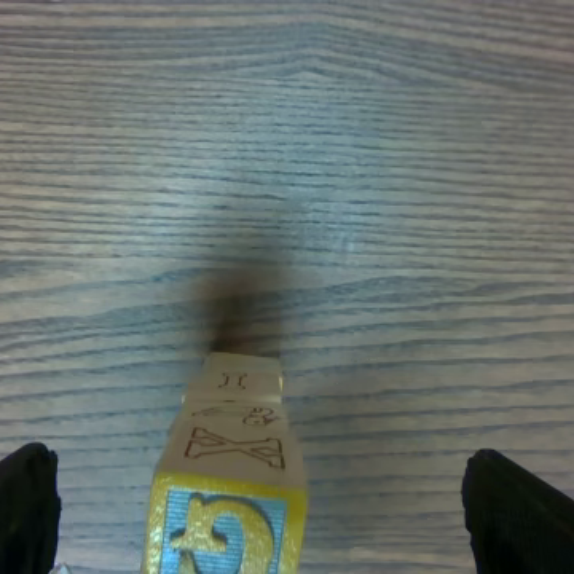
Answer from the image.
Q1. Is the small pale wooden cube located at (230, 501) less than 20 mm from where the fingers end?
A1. Yes.

